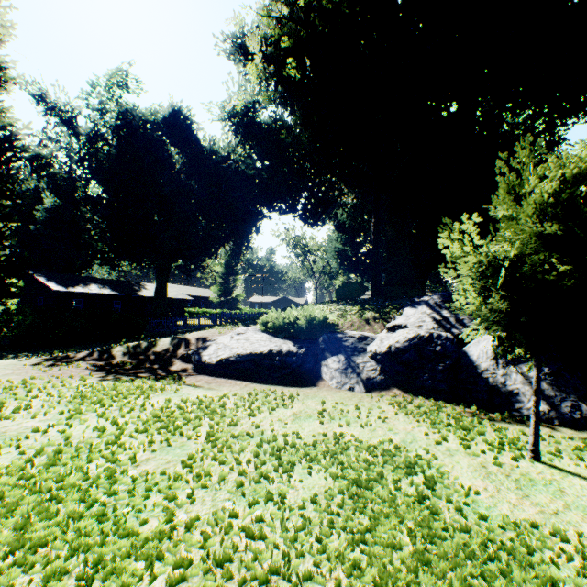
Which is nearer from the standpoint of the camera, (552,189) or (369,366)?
(552,189)

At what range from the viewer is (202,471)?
3.84 m

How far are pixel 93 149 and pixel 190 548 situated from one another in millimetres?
39636

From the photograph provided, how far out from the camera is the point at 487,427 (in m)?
5.91

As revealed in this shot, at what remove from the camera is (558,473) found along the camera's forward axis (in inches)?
168

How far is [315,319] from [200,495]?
7.02 metres

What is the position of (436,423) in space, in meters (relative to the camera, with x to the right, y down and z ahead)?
(2.89, 2.63, 5.95)

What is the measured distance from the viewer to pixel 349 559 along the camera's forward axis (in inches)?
99.9

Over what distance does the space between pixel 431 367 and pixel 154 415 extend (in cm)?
673

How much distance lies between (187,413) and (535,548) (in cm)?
522

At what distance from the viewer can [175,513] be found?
3066mm

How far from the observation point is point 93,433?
15.6ft

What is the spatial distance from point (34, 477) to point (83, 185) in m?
38.4

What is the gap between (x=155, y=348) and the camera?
36.7 feet

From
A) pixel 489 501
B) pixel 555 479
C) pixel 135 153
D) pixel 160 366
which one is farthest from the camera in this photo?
pixel 135 153

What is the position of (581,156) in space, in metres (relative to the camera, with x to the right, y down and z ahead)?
(4.35, -2.07, 4.44)

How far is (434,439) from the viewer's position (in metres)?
5.21

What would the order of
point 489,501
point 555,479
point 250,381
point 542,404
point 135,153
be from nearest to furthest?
point 489,501 < point 555,479 < point 542,404 < point 250,381 < point 135,153

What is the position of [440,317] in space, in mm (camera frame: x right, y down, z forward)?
(4655, 769, 9281)

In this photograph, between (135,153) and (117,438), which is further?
(135,153)

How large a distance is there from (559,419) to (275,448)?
6.22 metres

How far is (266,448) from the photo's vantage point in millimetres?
4477

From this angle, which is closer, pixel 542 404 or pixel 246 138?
pixel 542 404
